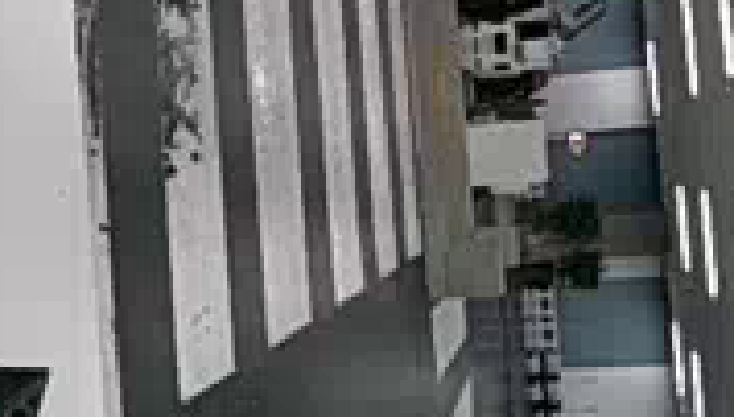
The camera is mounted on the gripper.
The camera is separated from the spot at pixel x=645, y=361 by 13.47 metres.
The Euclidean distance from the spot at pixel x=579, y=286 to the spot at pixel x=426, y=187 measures 7.58 metres.
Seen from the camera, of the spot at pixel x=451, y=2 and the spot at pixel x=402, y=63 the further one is the spot at pixel x=451, y=2.
